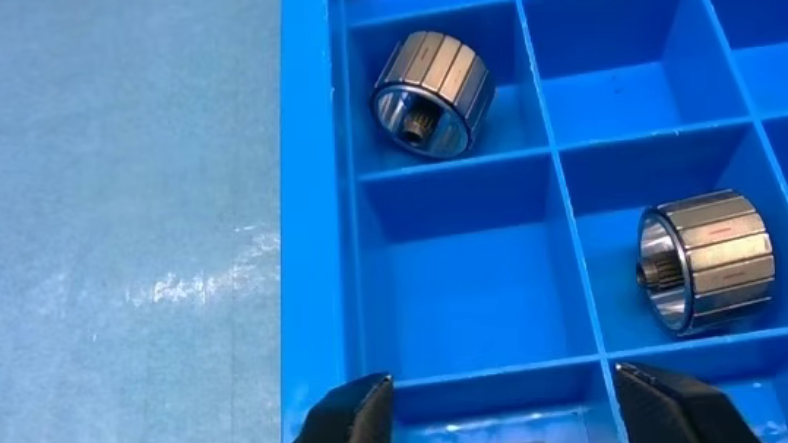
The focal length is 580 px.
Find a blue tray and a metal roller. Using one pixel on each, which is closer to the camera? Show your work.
Blue tray: pixel (622, 107), depth ≈ 18.2 cm
Metal roller: pixel (706, 268), depth ≈ 13.4 cm
Depths: 13.4 < 18.2
Closer to the camera: metal roller
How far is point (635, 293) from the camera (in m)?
0.16
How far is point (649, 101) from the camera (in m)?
0.18
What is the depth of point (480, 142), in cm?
17.8
